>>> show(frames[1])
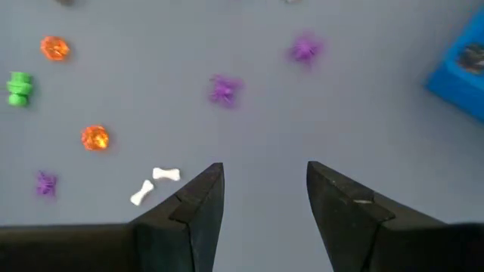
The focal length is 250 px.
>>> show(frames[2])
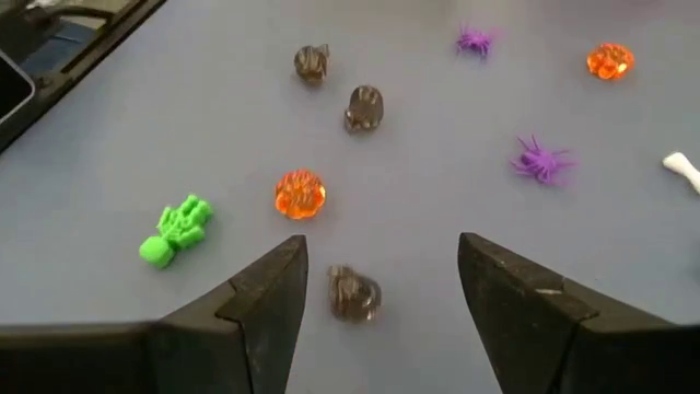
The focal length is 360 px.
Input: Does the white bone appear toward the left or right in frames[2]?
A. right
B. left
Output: A.
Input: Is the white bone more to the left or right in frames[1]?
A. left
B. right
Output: A.
